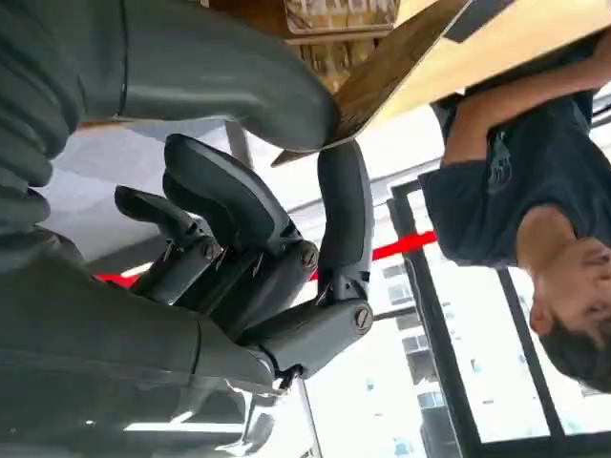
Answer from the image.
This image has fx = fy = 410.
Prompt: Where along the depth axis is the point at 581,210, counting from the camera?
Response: Roughly 69.0 cm.

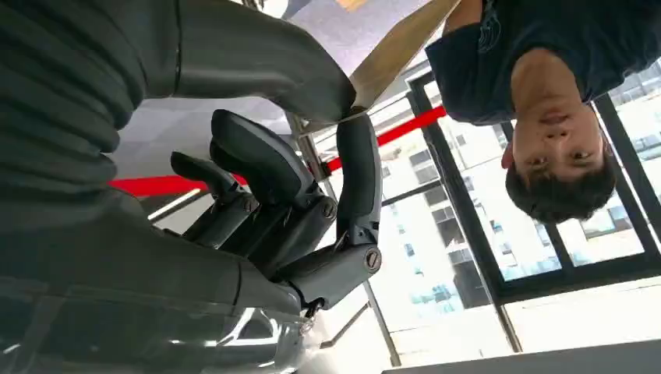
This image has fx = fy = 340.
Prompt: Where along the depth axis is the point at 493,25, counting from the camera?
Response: Roughly 64.8 cm.

